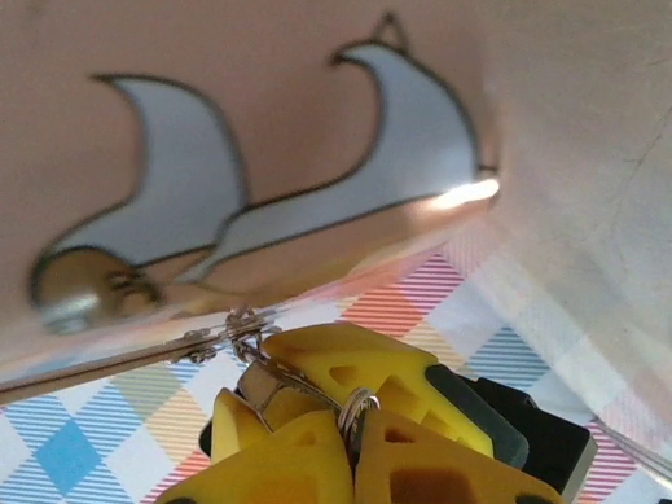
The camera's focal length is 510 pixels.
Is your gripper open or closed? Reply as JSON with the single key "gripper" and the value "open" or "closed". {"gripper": "closed"}
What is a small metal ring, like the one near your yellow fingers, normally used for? Linking small items together
In this image, is the spot @ (x=354, y=411) over 2 in away from the camera? Yes.
How far is the spot at pixel (x=299, y=454) from me, looking through this camera in inches? Answer in a sentence. The spot at pixel (x=299, y=454) lies at roughly 2.9 in from the camera.
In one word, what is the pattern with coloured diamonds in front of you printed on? Cloth
The spot @ (x=354, y=411) and the spot at pixel (x=654, y=354): distance in inches? Answer in a sentence. The estimated distance from the spot at pixel (x=654, y=354) to the spot @ (x=354, y=411) is 10.5 in.
